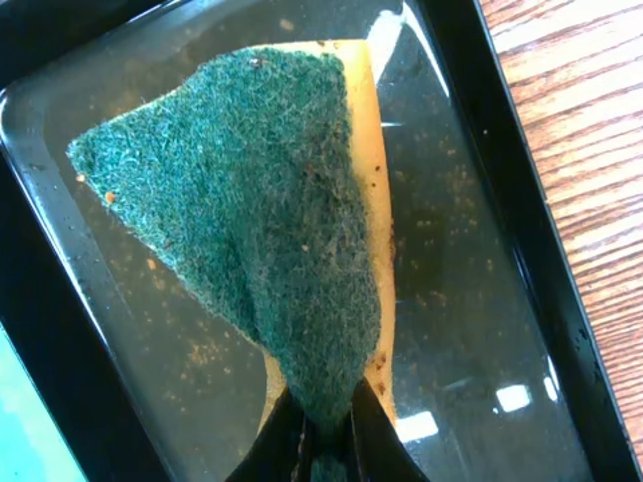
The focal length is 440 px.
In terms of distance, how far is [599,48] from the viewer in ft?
0.500

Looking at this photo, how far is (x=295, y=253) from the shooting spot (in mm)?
82

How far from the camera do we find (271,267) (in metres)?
0.082

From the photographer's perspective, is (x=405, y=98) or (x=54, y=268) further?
(x=54, y=268)

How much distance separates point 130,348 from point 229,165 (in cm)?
14.1

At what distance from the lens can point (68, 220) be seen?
183 mm

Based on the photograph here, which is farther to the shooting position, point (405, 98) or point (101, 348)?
point (101, 348)

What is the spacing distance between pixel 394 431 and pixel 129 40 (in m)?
0.169

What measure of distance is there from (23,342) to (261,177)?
0.135 metres

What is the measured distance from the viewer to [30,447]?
0.701 feet

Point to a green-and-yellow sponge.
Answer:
(264, 201)

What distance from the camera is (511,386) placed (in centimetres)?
17.6

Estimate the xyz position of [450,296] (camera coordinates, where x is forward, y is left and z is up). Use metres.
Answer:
(0.172, -0.051, -0.022)

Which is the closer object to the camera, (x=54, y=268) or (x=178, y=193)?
(x=178, y=193)

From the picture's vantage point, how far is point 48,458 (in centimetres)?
21.3

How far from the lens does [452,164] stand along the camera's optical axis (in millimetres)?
162

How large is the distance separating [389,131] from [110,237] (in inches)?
4.82

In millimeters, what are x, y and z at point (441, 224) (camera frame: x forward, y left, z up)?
(167, -46, 6)
